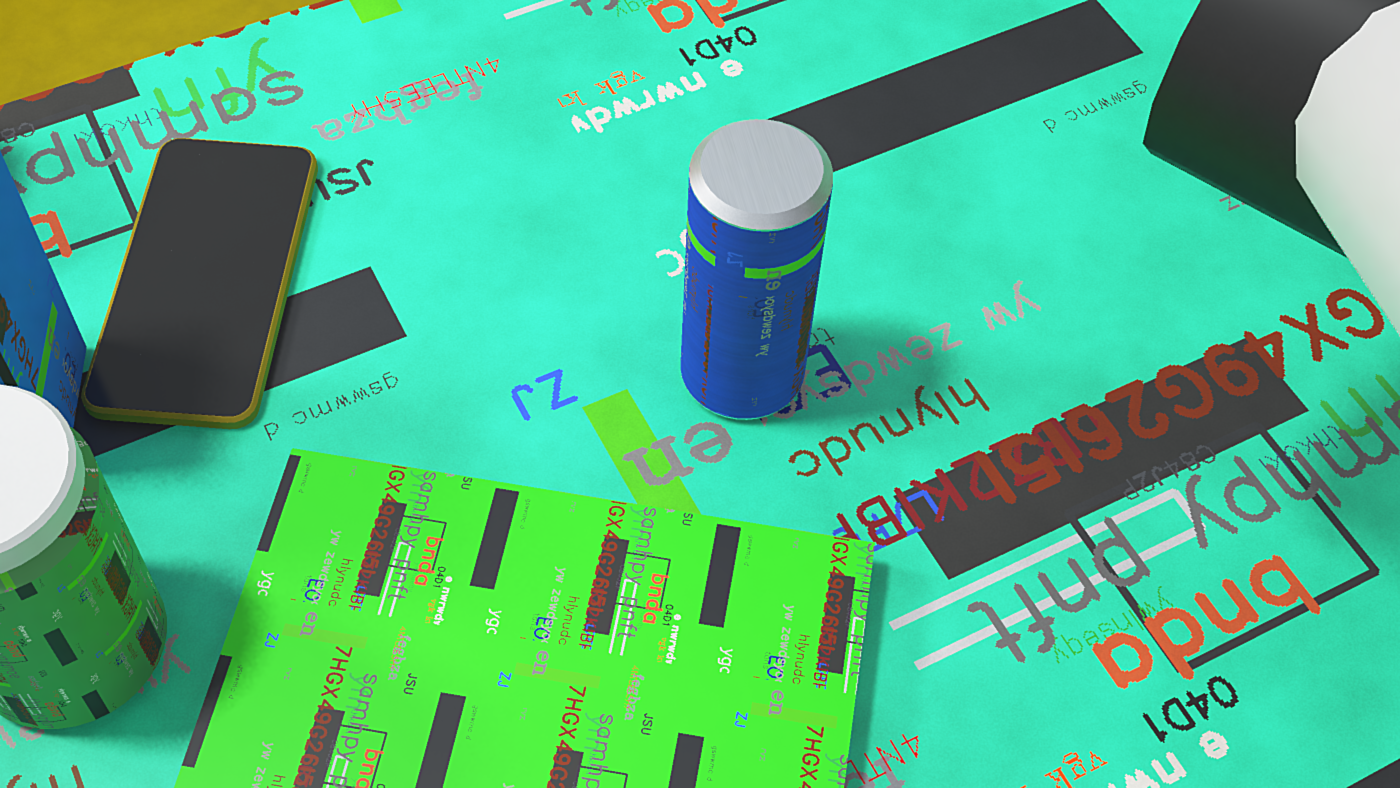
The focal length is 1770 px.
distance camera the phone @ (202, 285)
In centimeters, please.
About 76.4 cm from the camera.
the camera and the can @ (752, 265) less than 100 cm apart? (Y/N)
Y
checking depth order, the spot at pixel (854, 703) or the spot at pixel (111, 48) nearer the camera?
The spot at pixel (854, 703) is the nearer one.
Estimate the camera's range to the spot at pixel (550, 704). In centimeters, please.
Its depth is about 65.3 cm.
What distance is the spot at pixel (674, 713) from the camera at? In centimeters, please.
65.3 cm or so.
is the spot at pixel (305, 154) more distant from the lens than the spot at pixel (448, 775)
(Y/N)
Y
